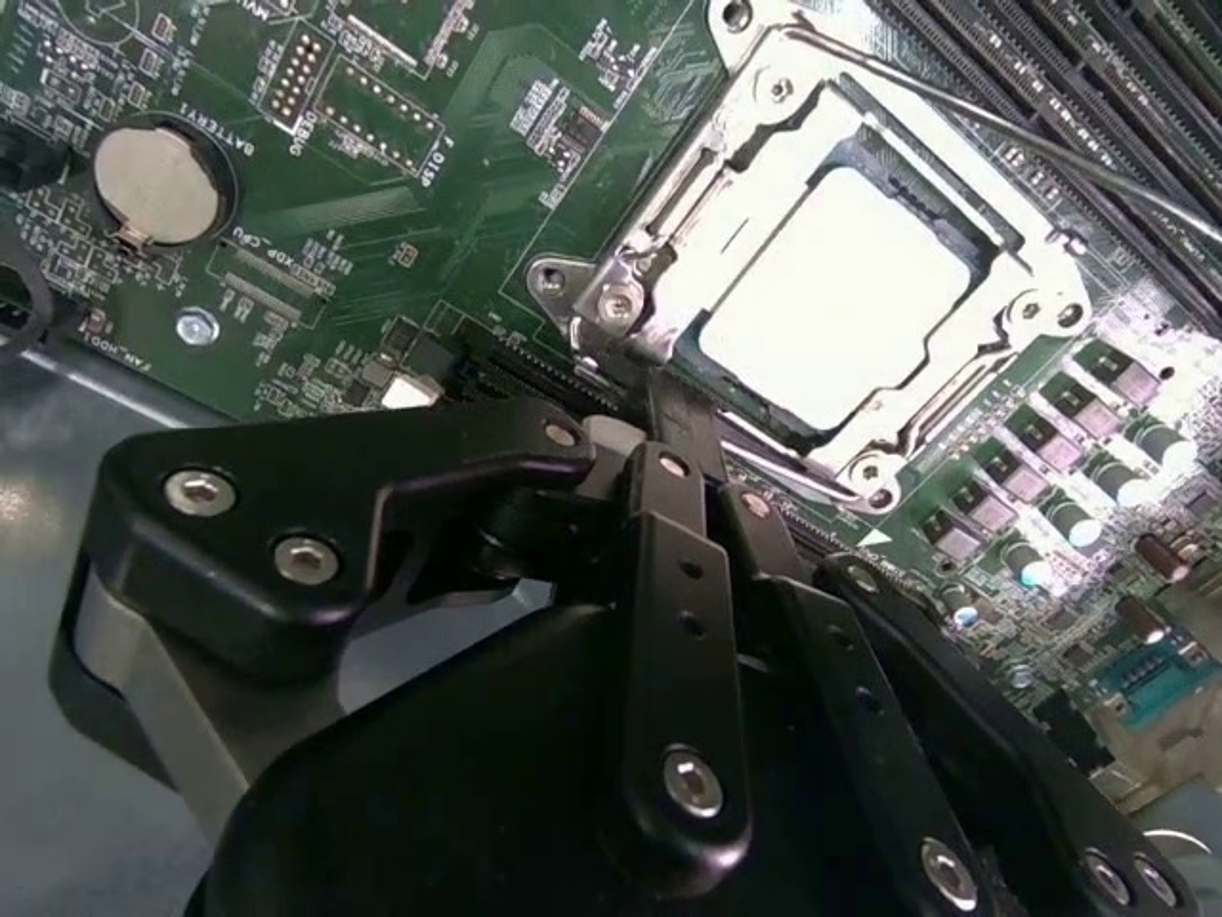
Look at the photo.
If the image were flipped top-to-bottom, would the coin battery seen at (x=153, y=182) lie to the left or right of the cpu?
=> left
In a horizontally flipped copy of this photo, is the cpu to the right or left of the coin battery seen at (x=153, y=182)?
=> left
